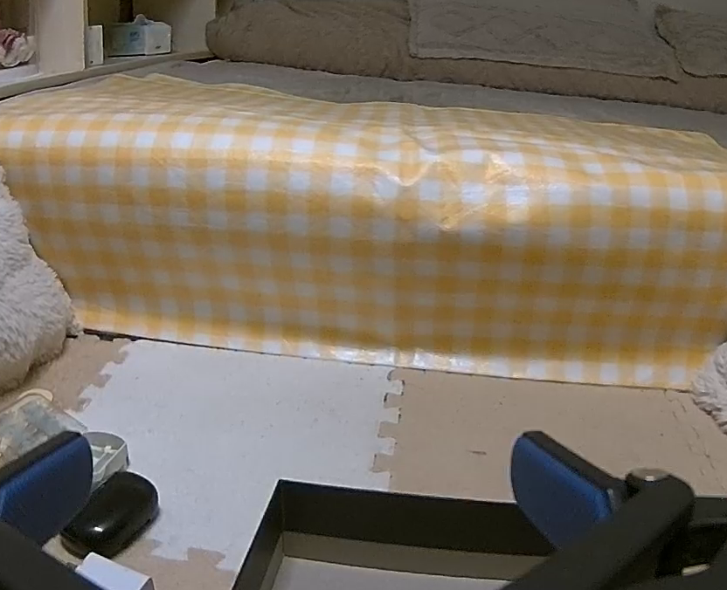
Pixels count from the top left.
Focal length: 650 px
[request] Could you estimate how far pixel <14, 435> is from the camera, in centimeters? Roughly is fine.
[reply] around 47 centimeters
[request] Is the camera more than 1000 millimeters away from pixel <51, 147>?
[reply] no
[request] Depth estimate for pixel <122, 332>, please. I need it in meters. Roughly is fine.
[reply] around 0.69 meters
